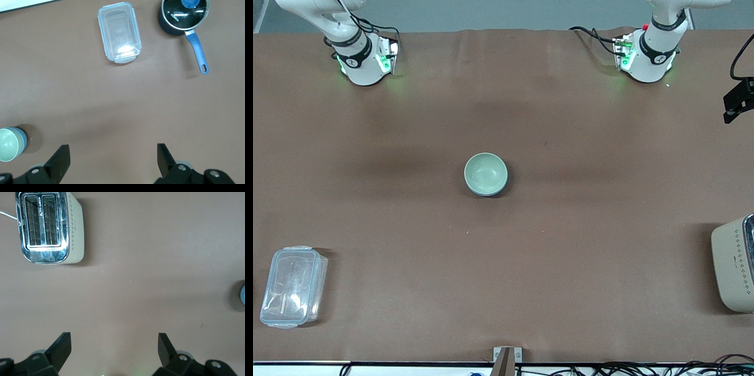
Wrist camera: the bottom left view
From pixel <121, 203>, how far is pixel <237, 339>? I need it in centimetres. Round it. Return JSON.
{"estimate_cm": 76}

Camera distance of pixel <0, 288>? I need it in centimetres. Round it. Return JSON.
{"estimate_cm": 66}

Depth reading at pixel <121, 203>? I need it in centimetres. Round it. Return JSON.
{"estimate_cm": 59}

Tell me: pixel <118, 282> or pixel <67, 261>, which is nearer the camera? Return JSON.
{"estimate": "pixel <67, 261>"}

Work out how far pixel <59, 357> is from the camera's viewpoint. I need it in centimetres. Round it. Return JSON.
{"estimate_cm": 13}

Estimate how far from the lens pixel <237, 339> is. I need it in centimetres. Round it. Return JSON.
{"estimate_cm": 65}

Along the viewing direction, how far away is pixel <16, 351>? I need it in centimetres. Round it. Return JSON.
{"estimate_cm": 70}

